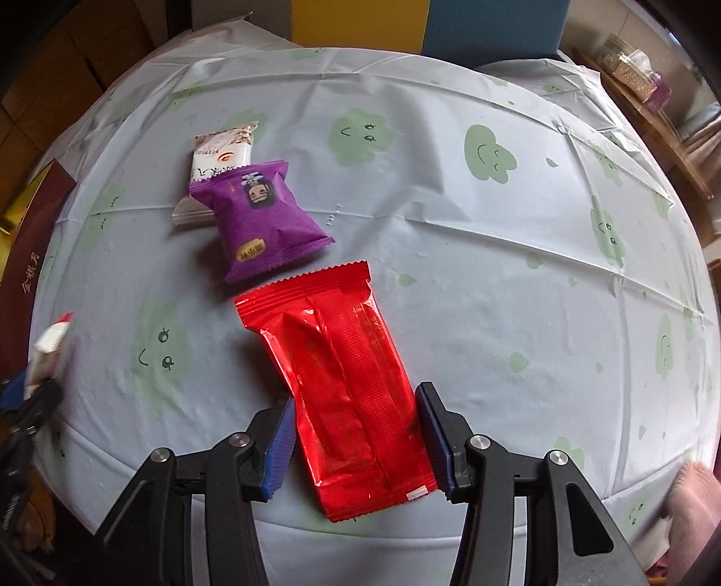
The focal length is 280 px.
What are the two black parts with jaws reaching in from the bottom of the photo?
They are the two fingers of a gripper.
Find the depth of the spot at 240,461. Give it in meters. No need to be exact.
From where the picture was taken, the spot at 240,461 is about 0.07 m away.
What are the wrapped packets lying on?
They are lying on a table covered with a pale, patterned cloth.
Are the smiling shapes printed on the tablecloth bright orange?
No, they are light green.
